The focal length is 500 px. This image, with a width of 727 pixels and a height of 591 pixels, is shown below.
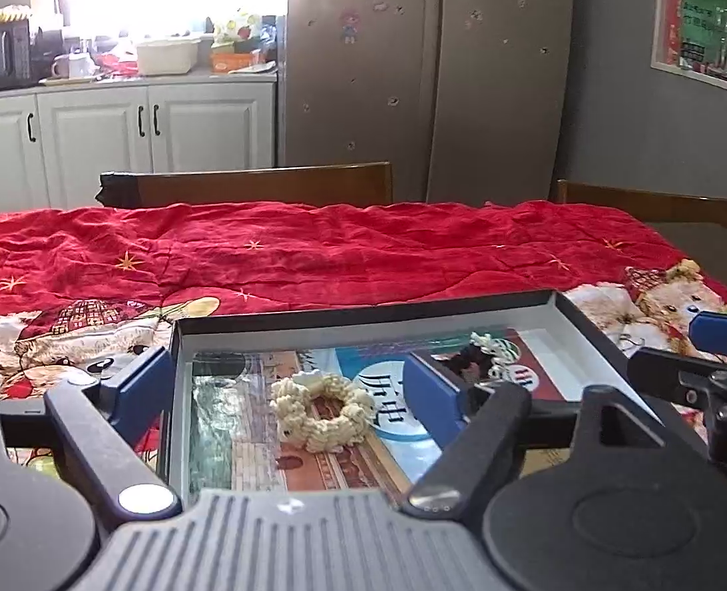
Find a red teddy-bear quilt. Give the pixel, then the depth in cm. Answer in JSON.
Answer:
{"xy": [270, 246], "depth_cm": 51.1}

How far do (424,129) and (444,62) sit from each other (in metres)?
0.21

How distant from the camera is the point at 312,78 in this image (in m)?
1.28

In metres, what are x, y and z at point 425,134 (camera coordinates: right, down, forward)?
(0.192, -0.473, 1.424)

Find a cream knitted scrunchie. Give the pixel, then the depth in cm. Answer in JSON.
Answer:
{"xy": [322, 410], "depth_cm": 31.2}

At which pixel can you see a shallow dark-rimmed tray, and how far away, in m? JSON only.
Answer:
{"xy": [365, 317], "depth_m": 0.375}

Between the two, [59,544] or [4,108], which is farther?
[4,108]

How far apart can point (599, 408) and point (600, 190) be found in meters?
0.83

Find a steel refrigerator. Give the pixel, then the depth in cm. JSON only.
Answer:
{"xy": [430, 12], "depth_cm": 123.9}

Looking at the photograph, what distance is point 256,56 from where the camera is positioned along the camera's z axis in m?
1.62

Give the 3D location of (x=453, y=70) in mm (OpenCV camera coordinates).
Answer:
(280, -649, 1338)

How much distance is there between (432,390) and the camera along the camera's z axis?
131mm

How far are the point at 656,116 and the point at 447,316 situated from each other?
1179 mm

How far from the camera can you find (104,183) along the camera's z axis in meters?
0.66

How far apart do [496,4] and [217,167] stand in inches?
43.84

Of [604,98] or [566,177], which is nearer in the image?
[604,98]

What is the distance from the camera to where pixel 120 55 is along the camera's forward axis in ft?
5.26

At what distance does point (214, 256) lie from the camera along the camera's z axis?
0.48 metres

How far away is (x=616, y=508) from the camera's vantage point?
0.06 m

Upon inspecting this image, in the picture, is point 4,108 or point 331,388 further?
point 4,108

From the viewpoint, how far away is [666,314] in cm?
46.0

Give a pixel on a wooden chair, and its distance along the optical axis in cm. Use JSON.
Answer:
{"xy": [251, 185], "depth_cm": 75.4}
